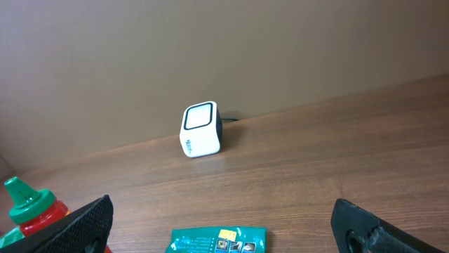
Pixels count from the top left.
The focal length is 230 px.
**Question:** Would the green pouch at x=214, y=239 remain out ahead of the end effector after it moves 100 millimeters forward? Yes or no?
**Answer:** Yes

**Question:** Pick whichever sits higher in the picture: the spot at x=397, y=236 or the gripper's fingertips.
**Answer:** The gripper's fingertips

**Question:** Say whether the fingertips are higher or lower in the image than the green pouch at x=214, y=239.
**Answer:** Higher

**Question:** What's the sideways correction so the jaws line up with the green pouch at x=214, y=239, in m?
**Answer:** Left by 0.011 meters

